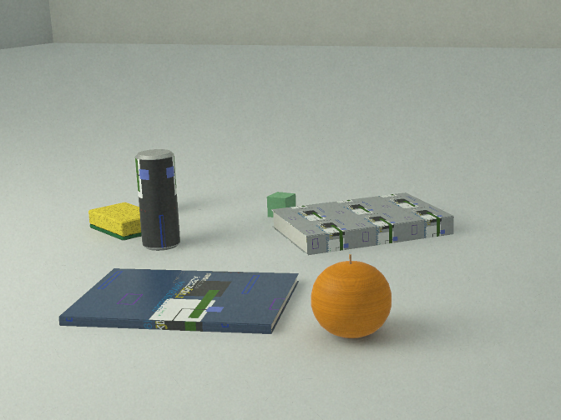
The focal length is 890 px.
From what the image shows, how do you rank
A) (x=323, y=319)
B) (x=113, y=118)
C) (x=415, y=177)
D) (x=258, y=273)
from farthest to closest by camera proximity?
(x=113, y=118) > (x=415, y=177) > (x=258, y=273) > (x=323, y=319)

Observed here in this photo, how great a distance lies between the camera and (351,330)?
0.89m

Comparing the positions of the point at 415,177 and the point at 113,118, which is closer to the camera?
the point at 415,177

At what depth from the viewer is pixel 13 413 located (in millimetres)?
791

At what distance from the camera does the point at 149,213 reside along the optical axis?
122.2 centimetres

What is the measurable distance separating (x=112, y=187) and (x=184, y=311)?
2.230 feet

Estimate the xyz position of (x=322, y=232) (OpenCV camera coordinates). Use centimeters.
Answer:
(5.6, 3.1, 119.5)

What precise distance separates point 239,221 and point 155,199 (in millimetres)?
188

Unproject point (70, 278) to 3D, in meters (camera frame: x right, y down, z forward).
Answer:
(-0.267, 0.087, 1.138)

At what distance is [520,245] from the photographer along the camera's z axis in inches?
47.08

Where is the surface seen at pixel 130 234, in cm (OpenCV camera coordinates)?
(-21.7, 3.6, 129.8)

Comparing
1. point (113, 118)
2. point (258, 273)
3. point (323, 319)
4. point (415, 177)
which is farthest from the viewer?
point (113, 118)

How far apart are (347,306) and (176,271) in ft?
1.01

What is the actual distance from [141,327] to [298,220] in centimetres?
35.9

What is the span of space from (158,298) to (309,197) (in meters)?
0.52

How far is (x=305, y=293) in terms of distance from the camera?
1.05m

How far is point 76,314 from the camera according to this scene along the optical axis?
987mm

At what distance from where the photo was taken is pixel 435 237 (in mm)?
1248

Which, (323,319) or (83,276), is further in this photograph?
(83,276)

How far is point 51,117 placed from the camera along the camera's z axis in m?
2.45

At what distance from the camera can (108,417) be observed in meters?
0.78

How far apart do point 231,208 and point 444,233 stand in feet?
1.19
